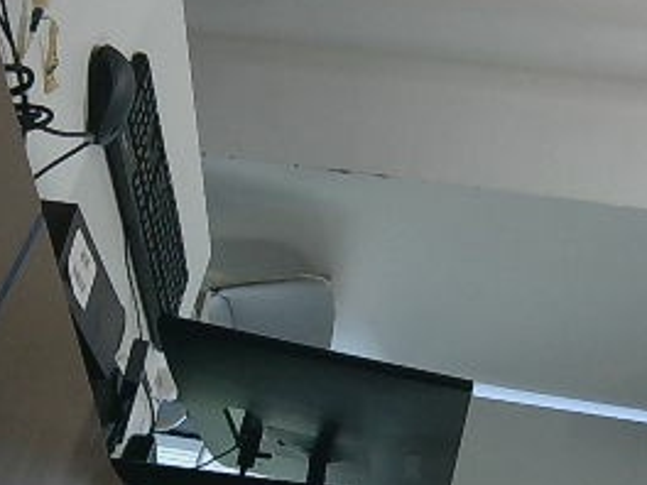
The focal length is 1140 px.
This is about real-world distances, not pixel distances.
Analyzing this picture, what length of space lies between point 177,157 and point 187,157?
0.065 m

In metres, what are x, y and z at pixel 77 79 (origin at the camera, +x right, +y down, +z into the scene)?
(-0.255, -0.169, 1.189)

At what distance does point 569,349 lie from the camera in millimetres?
2821

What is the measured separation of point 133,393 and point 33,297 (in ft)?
1.595

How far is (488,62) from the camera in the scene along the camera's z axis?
8.697 feet

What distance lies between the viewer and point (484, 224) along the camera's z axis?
2550mm

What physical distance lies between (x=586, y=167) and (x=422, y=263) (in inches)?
17.35

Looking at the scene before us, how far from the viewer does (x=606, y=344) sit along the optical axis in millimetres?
2779

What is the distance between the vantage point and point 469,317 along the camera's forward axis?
2.802 metres

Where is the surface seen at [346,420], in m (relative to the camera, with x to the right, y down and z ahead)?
(0.025, 0.189, 1.202)

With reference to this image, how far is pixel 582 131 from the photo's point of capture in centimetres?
256.2

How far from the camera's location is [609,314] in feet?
8.859

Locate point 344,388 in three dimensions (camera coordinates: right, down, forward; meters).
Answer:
(0.021, 0.145, 1.128)

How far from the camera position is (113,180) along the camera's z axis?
135.0 centimetres

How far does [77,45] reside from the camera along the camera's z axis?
1178mm

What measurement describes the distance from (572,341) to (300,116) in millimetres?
873
